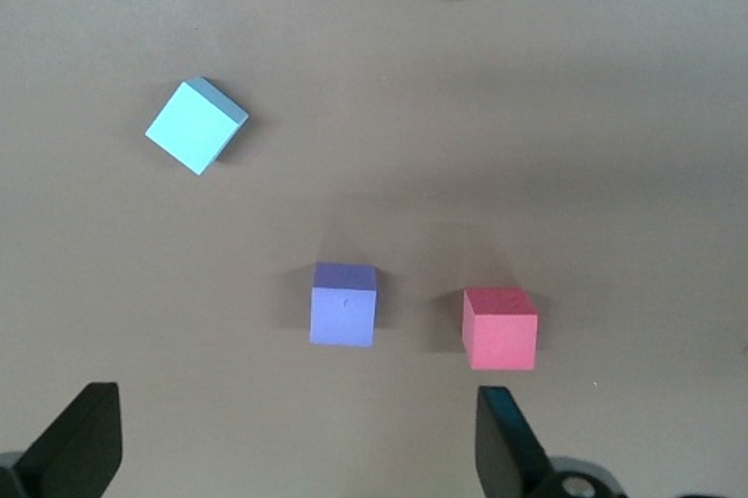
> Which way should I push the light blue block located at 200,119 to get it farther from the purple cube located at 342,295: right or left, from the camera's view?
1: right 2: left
2
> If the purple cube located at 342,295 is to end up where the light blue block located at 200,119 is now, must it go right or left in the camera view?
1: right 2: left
2
